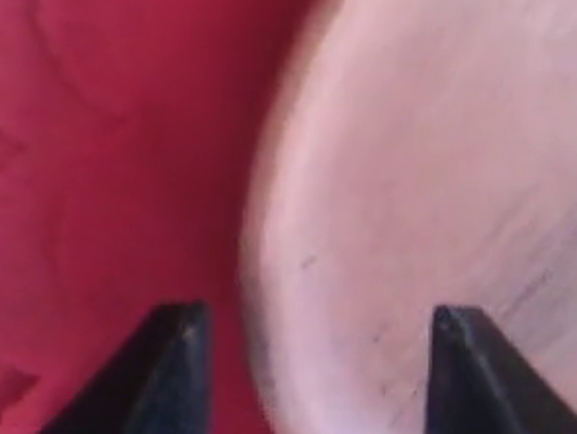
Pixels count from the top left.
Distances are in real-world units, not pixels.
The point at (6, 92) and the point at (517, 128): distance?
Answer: About 0.069 m, straight-line.
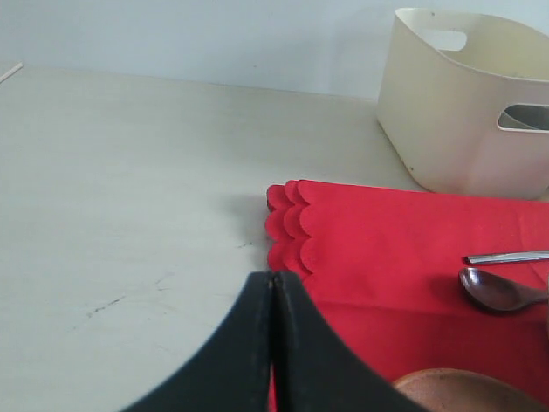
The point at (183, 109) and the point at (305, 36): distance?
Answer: About 0.208 m, straight-line.
